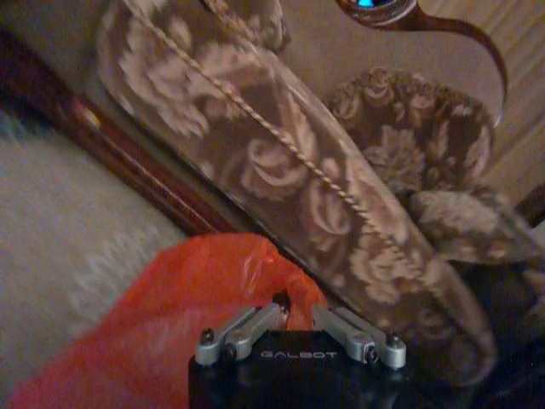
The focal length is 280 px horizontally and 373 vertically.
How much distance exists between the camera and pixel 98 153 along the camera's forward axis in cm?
70.1

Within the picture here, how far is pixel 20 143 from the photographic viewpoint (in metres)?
0.675

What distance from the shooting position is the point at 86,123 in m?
0.664

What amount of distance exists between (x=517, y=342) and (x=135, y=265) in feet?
3.890

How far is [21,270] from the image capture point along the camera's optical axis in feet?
1.790

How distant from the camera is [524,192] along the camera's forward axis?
240.8 centimetres

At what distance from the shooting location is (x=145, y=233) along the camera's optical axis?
0.786 m

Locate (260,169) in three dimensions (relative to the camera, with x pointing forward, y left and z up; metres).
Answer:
(0.622, 0.035, 0.062)

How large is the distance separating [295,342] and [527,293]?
1.184m

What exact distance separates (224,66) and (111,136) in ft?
1.094

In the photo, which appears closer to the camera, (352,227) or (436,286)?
(352,227)

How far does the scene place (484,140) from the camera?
4.368ft

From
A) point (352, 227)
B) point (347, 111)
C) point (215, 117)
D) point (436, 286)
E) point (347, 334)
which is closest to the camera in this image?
point (347, 334)

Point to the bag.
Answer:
(187, 316)

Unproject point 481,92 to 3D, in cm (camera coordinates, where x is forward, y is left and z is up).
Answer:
(144.3, -107.8, 45.0)

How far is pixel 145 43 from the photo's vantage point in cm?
52.9

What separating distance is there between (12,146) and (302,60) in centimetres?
106.4

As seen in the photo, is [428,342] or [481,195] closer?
[428,342]
